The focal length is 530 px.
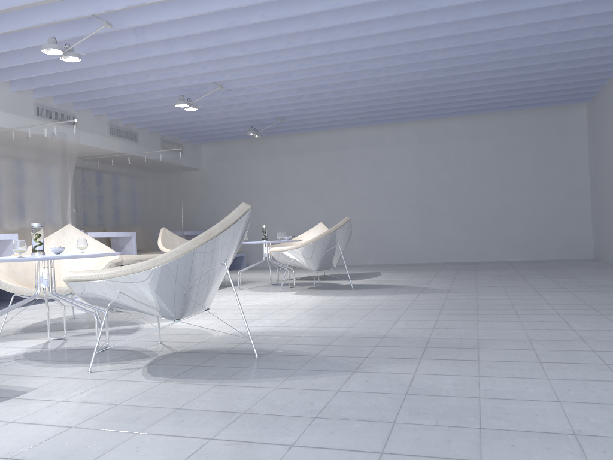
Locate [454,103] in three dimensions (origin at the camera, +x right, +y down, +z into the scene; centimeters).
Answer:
(227, -195, 816)

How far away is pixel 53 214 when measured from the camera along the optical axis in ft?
19.6

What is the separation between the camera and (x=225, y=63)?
19.2ft

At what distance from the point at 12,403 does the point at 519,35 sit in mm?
5269

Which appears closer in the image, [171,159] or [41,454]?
[41,454]

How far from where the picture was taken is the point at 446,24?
514 cm

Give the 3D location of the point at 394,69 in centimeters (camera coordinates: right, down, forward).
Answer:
(105, -192, 634)

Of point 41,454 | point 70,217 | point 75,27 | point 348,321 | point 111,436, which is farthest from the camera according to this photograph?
point 70,217

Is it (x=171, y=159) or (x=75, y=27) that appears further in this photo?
(x=171, y=159)

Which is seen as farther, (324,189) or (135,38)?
(324,189)

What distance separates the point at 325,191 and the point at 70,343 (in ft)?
23.5

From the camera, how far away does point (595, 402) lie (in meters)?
1.72

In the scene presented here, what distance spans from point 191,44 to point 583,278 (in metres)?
4.70

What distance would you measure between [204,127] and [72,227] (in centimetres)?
515

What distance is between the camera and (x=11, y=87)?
6324mm

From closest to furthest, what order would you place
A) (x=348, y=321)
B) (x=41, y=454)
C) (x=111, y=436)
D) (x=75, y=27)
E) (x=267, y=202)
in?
1. (x=41, y=454)
2. (x=111, y=436)
3. (x=348, y=321)
4. (x=75, y=27)
5. (x=267, y=202)

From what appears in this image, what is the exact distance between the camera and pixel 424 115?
29.4 feet

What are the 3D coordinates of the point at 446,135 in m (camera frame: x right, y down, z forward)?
(2.46, -1.65, 9.31)

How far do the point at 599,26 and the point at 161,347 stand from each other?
194 inches

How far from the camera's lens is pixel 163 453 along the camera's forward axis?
57.8 inches

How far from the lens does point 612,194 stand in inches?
285

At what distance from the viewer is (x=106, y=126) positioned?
796 cm

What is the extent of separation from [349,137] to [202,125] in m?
2.74
